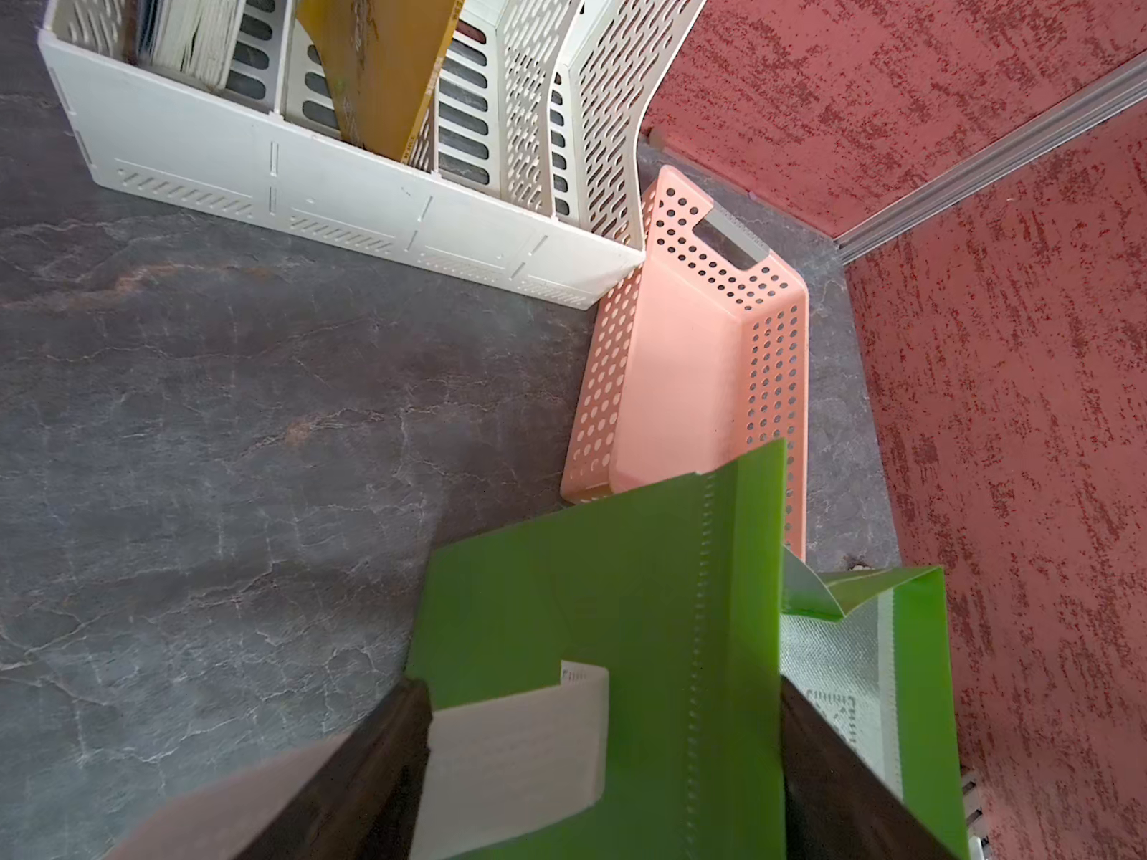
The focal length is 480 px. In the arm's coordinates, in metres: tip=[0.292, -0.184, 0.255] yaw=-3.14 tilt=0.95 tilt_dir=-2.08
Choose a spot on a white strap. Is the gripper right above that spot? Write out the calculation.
White strap: pixel (518, 738)
Spot straight below the gripper: (538, 684)
Offset right in the image ≈ -0.005 m
Offset up in the image ≈ -0.009 m
Image right, in the arm's axes = (cos(yaw), sin(yaw)) = (cos(-3.14), sin(-3.14)) = (-1.000, -0.002)
Image up, in the arm's axes = (-sin(yaw), cos(yaw)) = (0.002, -1.000)
Move = offset right * image right + offset up * image up = -0.005 * (-1.000, -0.002) + (-0.009) * (0.002, -1.000) = (0.005, 0.009) m
New position = tip + move = (0.292, -0.184) + (0.005, 0.009) = (0.297, -0.175) m
Distance to move = sqrt(0.005^2 + 0.009^2) = 0.010 m
Lined up (within 0.02 m)? 0.010 < 0.02, so yes
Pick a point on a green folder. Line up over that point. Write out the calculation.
Green folder: pixel (652, 596)
Spot straight below the gripper: (538, 684)
Offset right in the image ≈ 0.032 m
Offset up in the image ≈ 0.018 m
Image right, in the arm's axes = (cos(yaw), sin(yaw)) = (cos(-3.14), sin(-3.14)) = (-1.000, -0.002)
Image up, in the arm's axes = (-sin(yaw), cos(yaw)) = (0.002, -1.000)
Move = offset right * image right + offset up * image up = 0.032 * (-1.000, -0.002) + 0.018 * (0.002, -1.000) = (-0.032, -0.018) m
New position = tip + move = (0.292, -0.184) + (-0.032, -0.018) = (0.260, -0.202) m
Distance to move = sqrt((-0.032)^2 + (-0.018)^2) = 0.037 m
Already lined up (within 0.02 m)? 0.037 >= 0.02, so no
